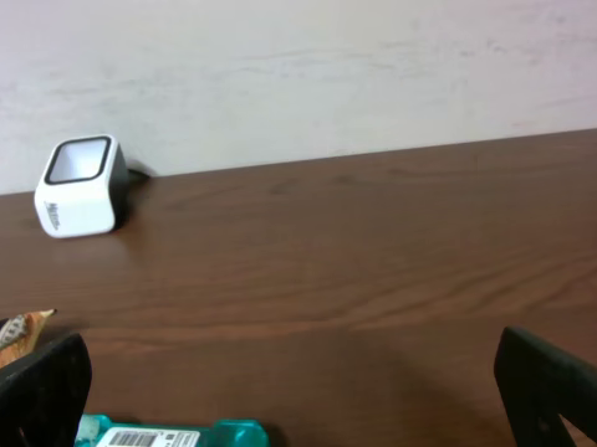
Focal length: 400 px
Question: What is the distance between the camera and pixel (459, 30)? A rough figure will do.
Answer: Close to 53 cm.

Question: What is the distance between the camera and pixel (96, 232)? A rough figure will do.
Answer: Close to 48 cm.

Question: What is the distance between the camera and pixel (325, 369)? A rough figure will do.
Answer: Close to 29 cm.

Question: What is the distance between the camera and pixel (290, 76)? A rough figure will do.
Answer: Close to 54 cm.

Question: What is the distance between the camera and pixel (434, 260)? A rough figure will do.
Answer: Close to 39 cm.

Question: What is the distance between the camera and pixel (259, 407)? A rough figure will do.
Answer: Close to 27 cm.

